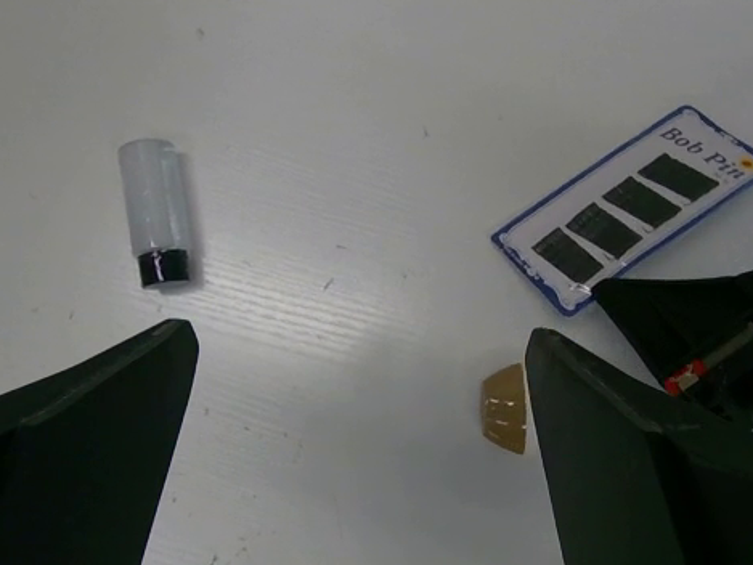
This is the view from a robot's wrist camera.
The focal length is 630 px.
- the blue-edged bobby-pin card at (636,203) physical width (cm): 7.1
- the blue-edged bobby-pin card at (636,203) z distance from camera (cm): 41.2
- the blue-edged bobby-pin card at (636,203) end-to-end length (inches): 6.8
